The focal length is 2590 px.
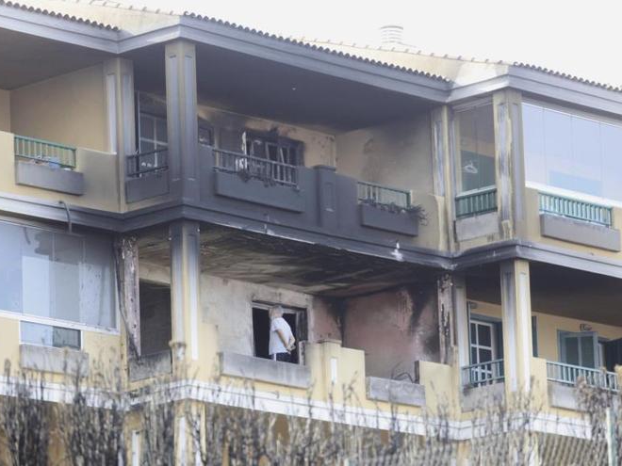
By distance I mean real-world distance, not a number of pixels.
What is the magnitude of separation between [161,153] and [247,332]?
3.51 metres

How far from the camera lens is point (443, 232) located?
42081 mm

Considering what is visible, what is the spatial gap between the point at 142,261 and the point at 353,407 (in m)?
3.93

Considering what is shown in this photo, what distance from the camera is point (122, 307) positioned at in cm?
3861

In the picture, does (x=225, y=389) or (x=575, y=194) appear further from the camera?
(x=575, y=194)

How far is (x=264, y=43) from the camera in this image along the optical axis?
39349 millimetres

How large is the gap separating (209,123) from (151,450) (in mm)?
12002

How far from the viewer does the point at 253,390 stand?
31005mm

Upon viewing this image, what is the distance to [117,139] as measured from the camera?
39.0 meters

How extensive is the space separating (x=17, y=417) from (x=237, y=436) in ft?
8.47

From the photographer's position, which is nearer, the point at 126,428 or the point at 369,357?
the point at 126,428

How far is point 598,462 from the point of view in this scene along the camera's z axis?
104ft

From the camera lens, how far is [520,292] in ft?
135

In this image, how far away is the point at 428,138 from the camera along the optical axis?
42676 millimetres

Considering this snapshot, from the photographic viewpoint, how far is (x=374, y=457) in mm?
30652

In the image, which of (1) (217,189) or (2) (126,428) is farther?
(1) (217,189)

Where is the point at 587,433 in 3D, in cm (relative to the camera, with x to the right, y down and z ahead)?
(370, 269, 3473)

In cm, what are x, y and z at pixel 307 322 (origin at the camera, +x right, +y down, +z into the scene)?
(-5, 148, 4288)

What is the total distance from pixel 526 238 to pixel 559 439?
794 cm

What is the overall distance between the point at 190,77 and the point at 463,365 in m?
7.04

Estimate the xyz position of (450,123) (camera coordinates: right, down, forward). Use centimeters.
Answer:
(227, -179, 4236)
